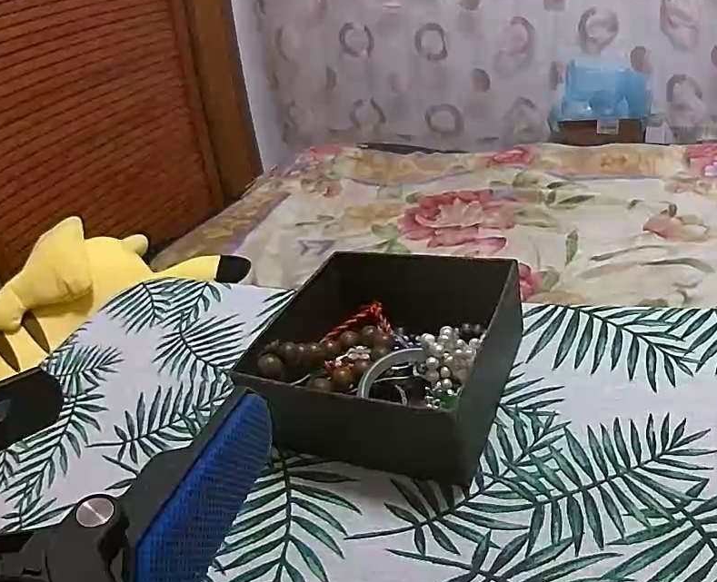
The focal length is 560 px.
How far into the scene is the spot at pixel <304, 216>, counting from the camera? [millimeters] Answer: Looks like 1310 millimeters.
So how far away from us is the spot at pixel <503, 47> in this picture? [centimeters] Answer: Around 190.9 centimeters.
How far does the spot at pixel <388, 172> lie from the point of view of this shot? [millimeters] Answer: I'd estimate 1468 millimeters.
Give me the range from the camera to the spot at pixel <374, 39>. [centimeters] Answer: The spot at pixel <374, 39> sits about 207.8 centimeters away.
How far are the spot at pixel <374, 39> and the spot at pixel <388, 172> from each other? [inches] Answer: Roughly 35.9 inches in a straight line.
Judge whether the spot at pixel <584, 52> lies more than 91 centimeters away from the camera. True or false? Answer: true
